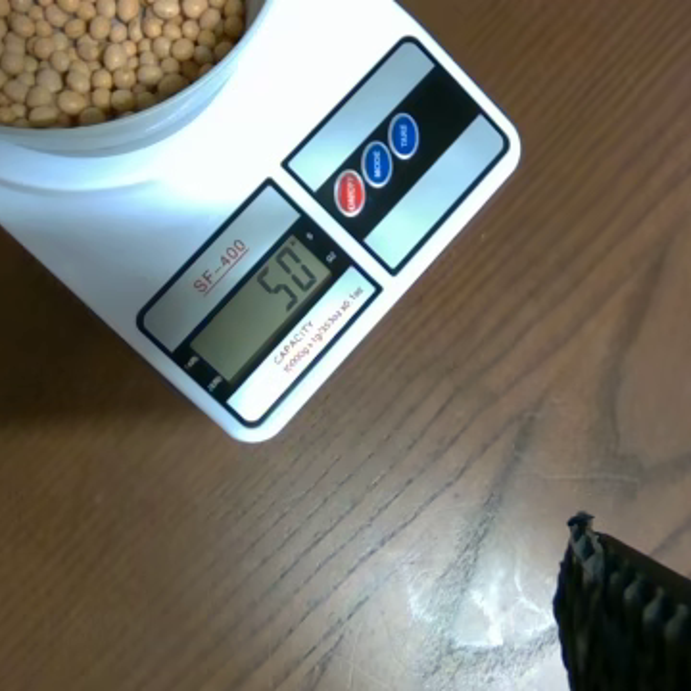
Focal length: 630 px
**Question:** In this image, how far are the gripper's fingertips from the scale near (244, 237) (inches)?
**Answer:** around 5.4 inches

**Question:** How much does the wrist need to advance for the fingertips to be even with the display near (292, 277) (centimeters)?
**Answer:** around 13.2 centimeters

